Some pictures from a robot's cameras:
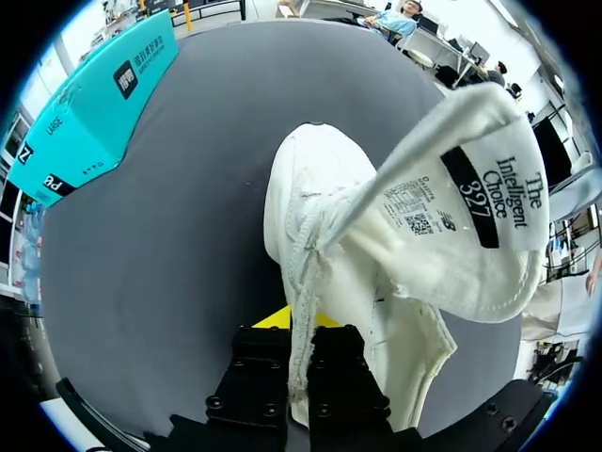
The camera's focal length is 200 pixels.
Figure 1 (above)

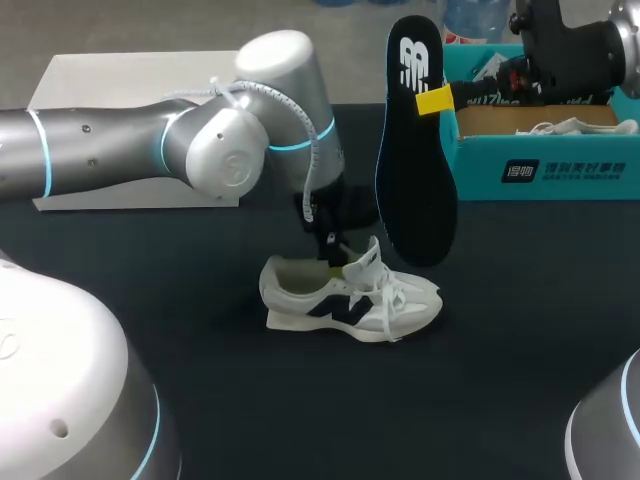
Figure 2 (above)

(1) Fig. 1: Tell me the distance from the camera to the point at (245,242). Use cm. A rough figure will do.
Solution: Around 17 cm
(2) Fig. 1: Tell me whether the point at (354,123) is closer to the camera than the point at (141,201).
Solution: No
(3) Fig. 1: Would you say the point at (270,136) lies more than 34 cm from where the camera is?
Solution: No
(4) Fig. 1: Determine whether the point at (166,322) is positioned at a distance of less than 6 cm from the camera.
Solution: No
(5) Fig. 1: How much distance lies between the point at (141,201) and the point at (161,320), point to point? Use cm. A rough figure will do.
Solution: Around 13 cm
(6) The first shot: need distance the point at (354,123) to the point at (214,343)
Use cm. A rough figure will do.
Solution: Around 29 cm
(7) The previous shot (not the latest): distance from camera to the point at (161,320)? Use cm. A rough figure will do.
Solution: Around 14 cm
